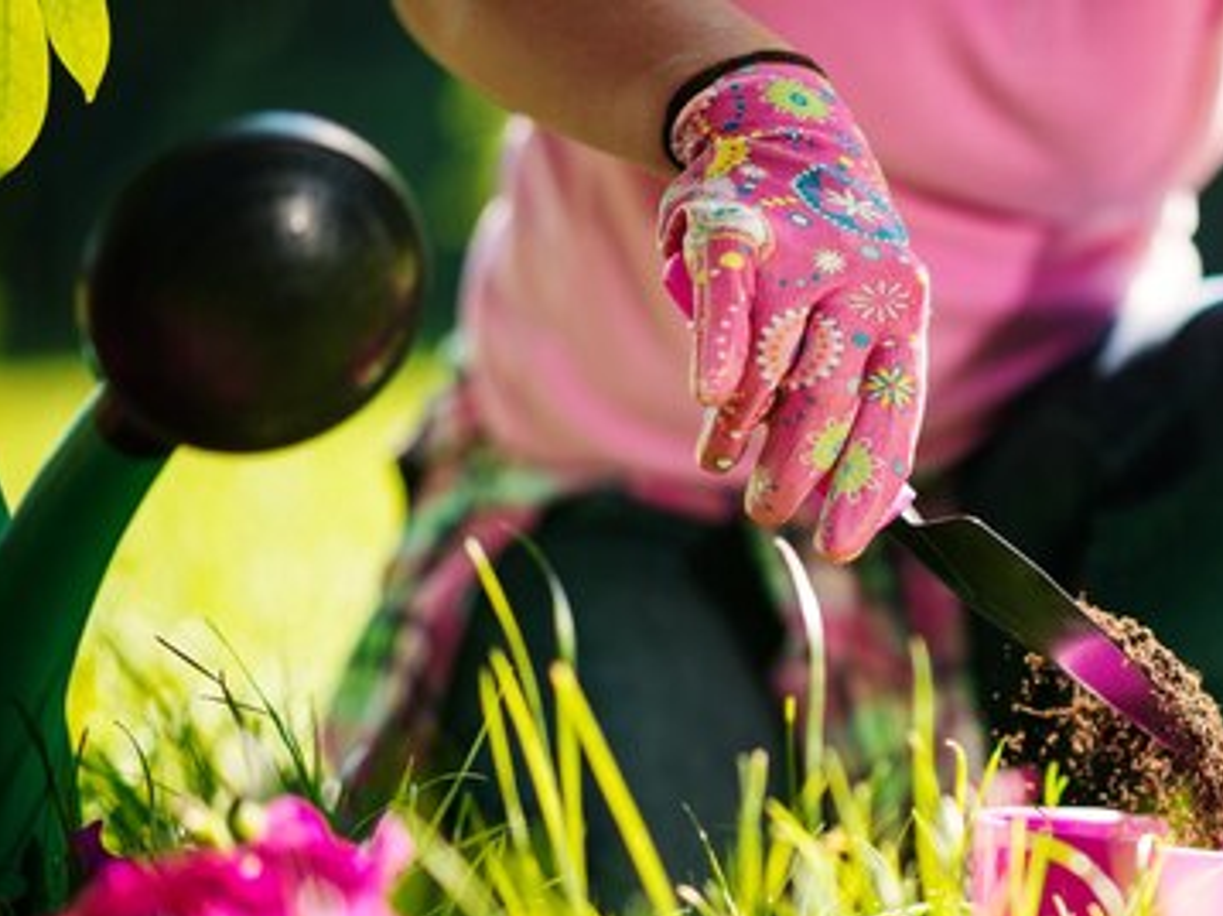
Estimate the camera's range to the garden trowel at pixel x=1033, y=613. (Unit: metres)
1.43 m
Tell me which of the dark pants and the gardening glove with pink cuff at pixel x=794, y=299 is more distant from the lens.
the dark pants
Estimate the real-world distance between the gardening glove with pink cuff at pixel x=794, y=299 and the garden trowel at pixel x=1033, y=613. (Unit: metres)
0.14 m
